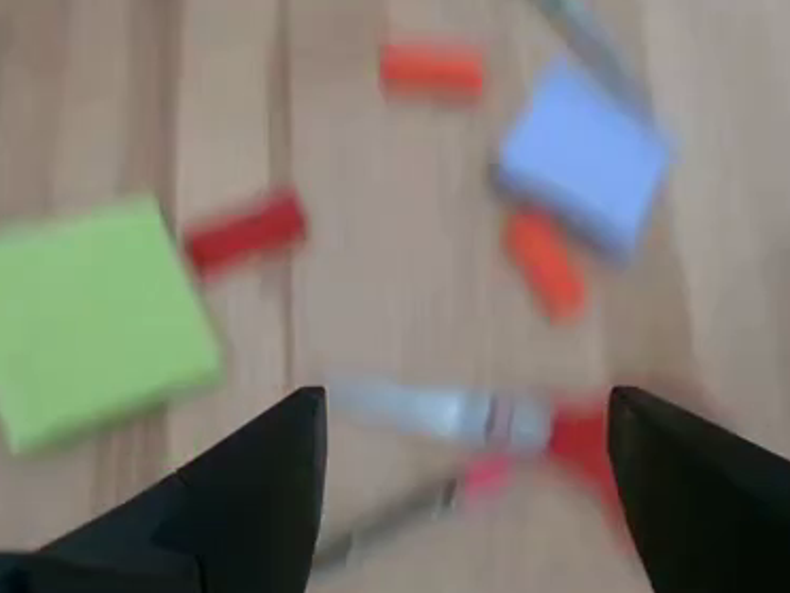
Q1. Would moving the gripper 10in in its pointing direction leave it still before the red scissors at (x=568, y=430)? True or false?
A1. false

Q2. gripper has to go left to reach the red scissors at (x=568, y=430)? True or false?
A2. false

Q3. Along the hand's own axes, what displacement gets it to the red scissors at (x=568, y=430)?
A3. 2.4in right, 3.9in down, 6.1in forward

